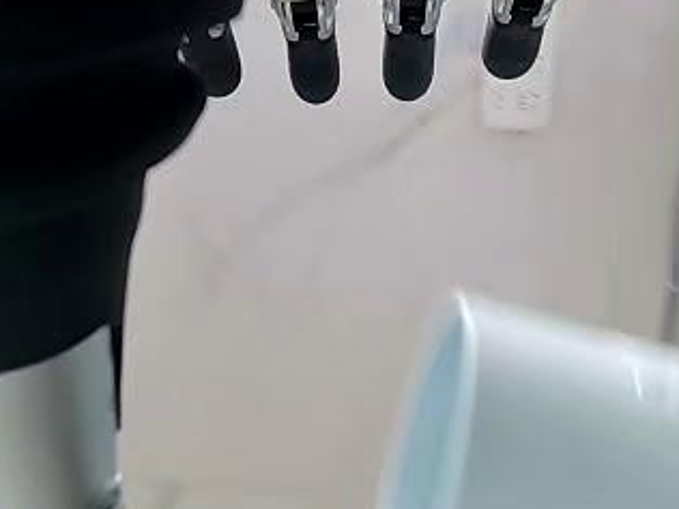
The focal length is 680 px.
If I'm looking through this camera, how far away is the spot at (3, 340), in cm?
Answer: approximately 6.9 cm
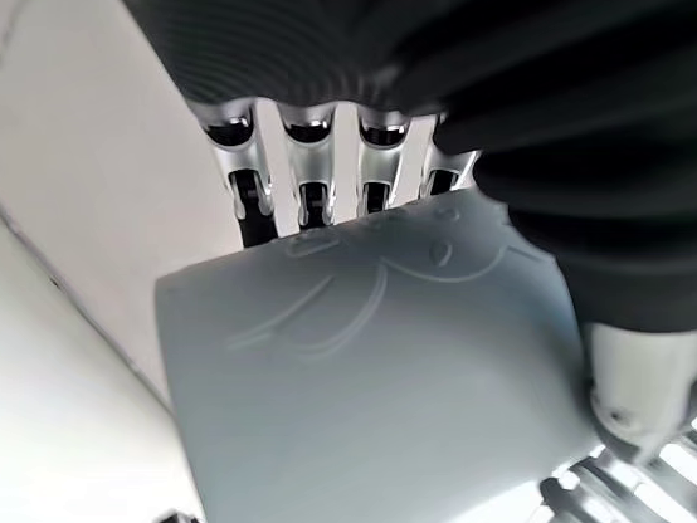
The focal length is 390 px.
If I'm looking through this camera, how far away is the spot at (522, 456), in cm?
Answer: approximately 8.4 cm
